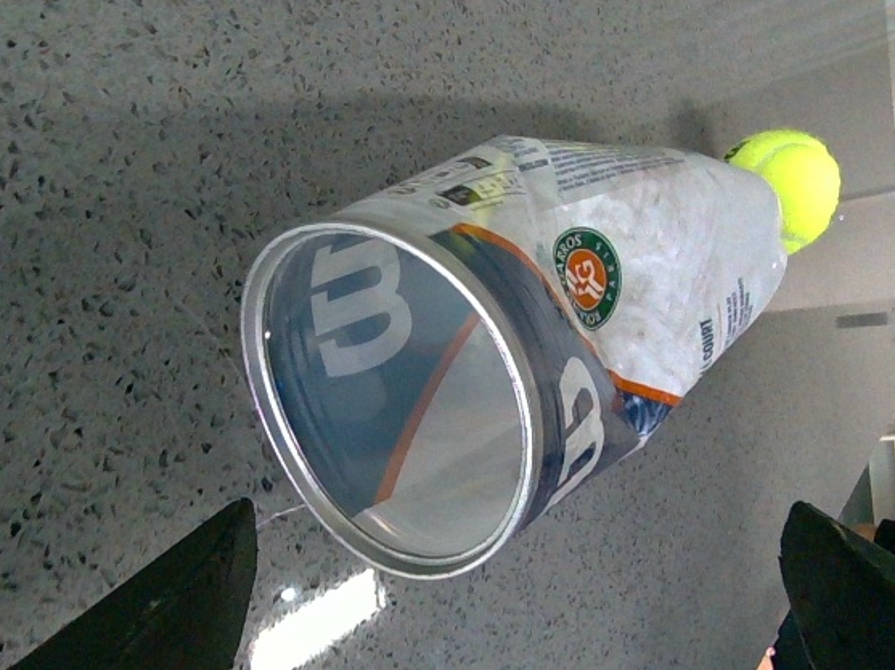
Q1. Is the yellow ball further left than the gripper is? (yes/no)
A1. no

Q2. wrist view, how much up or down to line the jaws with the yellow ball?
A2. 0.4 inches up

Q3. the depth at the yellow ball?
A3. 12.6 inches

